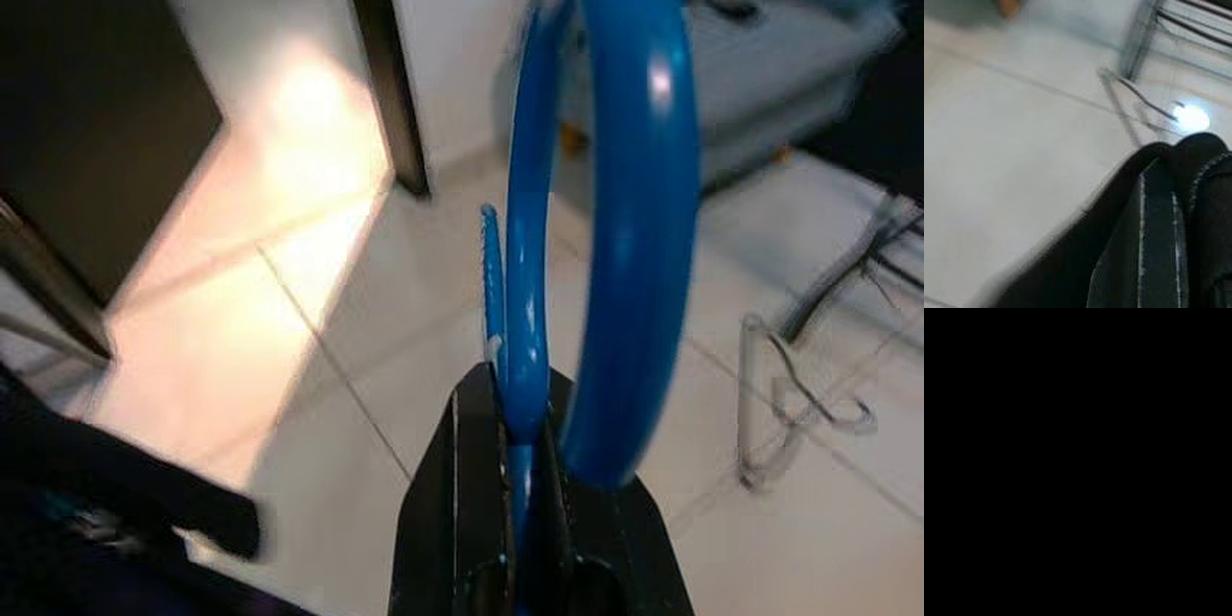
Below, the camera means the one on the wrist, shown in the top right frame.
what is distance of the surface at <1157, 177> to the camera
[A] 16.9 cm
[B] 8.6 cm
B

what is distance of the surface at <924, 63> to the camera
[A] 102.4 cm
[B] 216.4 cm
A

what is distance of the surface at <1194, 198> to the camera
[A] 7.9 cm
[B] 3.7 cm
A

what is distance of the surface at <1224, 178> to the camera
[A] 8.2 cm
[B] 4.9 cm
A

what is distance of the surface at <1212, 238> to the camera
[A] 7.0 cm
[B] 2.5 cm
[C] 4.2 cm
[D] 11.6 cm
A

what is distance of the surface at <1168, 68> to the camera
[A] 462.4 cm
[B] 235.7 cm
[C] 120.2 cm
C

